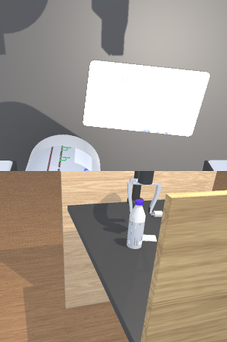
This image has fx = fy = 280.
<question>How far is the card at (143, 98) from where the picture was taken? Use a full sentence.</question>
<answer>The distance from the camera to the card at (143, 98) is 216mm.</answer>
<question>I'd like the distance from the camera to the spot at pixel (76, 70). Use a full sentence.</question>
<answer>The z-distance from the camera to the spot at pixel (76, 70) is 204mm.</answer>
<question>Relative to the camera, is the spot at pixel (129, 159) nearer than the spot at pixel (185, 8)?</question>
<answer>nope</answer>
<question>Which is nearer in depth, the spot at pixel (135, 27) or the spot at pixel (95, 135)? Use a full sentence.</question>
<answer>Between the spot at pixel (135, 27) and the spot at pixel (95, 135), the lens is nearest to the spot at pixel (135, 27).</answer>
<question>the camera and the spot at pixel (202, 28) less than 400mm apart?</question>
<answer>yep</answer>
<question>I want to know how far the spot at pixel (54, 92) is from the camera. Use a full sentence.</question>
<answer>The camera sees the spot at pixel (54, 92) at a depth of 209mm.</answer>
